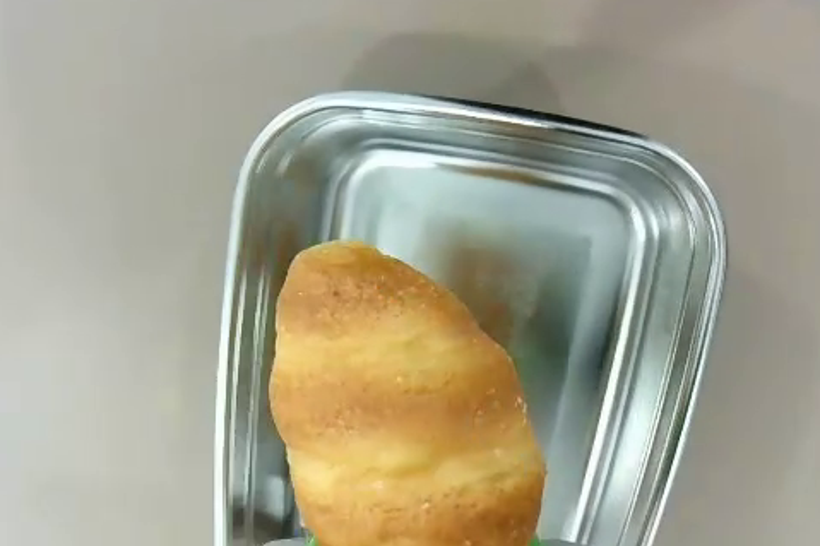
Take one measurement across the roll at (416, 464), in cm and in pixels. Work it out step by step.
Actual span ≈ 4.2 cm
Endpoints: (295, 496), (534, 433)
Span in the image = √((534 − 295)² + (496 − 433)²) = 247 px
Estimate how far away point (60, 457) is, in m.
0.254
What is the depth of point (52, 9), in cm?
20.8
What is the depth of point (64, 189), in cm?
22.4
